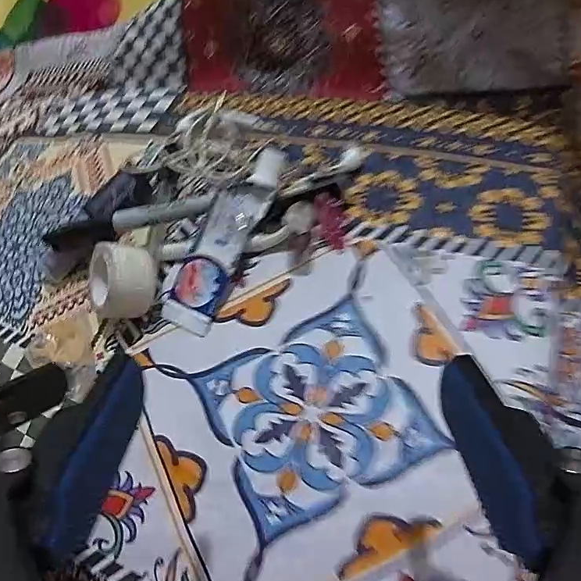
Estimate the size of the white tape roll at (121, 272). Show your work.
Real span ≈ 3.7 cm
Edge pixels: (122, 244), (122, 318)
Span in pixels = 318 - 244 = 74 px
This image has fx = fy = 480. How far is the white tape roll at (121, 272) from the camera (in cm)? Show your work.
Depth = focal length × real span / span in pixels = 480 × 3.7 / 74 = 24.0 cm
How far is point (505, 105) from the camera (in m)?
0.338
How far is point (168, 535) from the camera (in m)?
0.173
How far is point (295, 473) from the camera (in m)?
0.183
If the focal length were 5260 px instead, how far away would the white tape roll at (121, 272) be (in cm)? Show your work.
Depth = focal length × real span / span in pixels = 5260 × 3.7 / 74 = 263.0 cm
